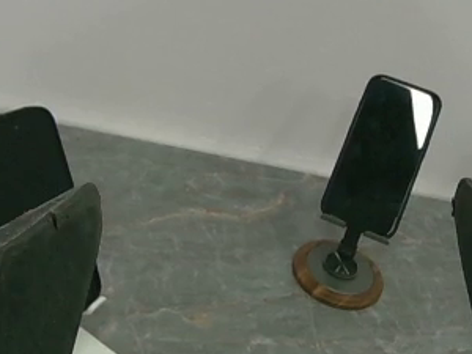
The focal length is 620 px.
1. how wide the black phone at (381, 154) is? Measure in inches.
Maybe 2.8 inches.
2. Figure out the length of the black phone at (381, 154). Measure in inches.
Around 5.9 inches, longest side.
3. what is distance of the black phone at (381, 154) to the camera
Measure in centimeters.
58.4 centimeters.
